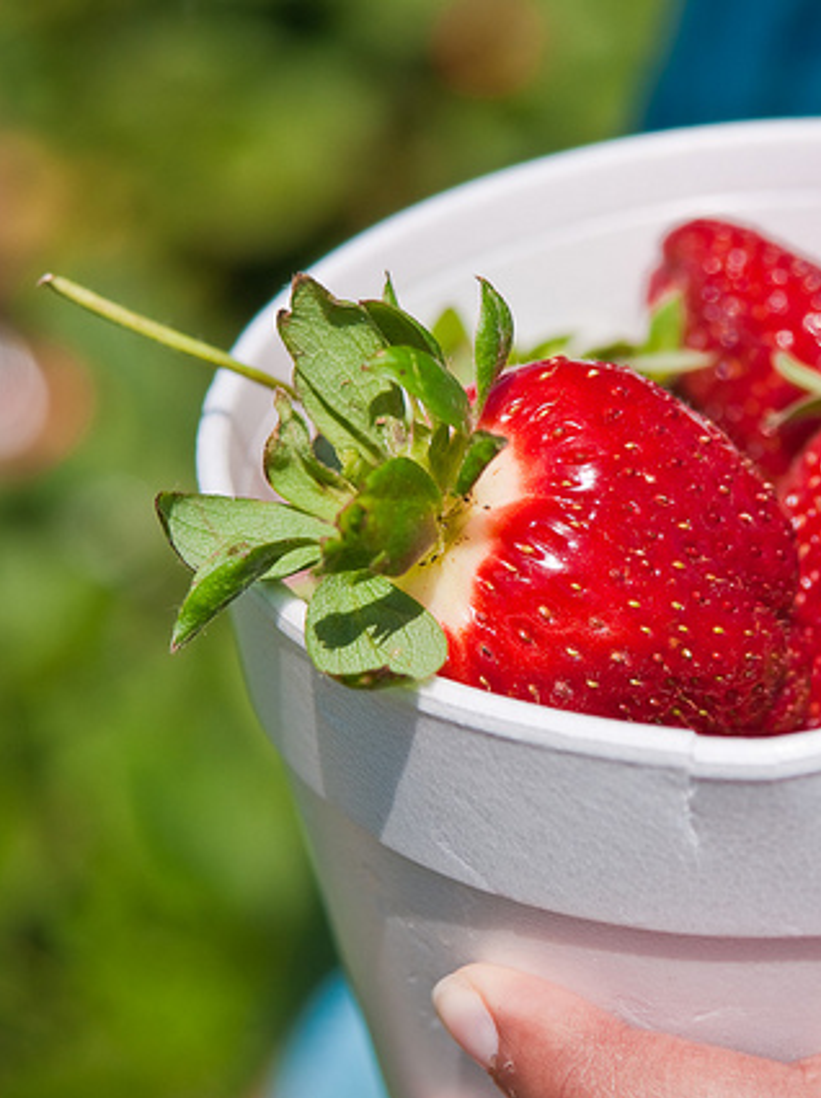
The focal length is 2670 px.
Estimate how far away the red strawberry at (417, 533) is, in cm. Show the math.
Opposite edges: (41, 282), (775, 728)
Actual size ≈ 7.8 cm
Apparent size = sqrt((775 - 41)^2 + (728 - 282)^2) = 859 px
Distance = focal length * actual size / apparent size = 2670 * 7.8 / 859 = 24.2 cm
